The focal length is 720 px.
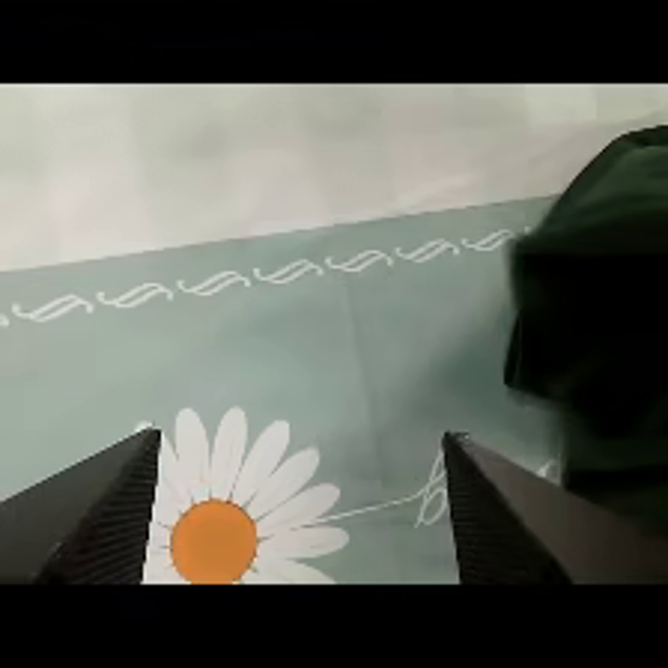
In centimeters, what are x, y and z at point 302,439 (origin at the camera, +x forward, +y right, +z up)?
(31.9, -0.4, -4.2)

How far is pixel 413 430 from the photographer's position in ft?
1.09

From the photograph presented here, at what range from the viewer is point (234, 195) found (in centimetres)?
32.0

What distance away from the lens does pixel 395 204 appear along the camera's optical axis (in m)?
0.34

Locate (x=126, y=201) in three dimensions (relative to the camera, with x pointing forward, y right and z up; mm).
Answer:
(309, -80, 62)

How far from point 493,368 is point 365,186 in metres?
0.11

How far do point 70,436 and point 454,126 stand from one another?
22.9 cm

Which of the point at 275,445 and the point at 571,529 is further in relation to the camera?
the point at 275,445

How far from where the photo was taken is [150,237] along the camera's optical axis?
310 mm

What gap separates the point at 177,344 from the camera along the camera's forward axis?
1.015 ft

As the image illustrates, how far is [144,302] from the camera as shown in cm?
30.7

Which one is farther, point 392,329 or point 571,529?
point 392,329

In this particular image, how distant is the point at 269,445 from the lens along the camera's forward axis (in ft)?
1.03

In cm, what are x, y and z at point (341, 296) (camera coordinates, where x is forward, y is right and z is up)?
(32.9, 1.4, 2.2)

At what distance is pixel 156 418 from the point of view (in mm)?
305

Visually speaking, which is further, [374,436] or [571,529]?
[374,436]

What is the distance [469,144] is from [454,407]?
128mm

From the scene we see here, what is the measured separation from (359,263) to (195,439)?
0.358 ft

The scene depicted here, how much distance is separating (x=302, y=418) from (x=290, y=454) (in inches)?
0.66

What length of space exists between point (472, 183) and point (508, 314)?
0.07 m

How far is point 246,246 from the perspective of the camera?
320 mm
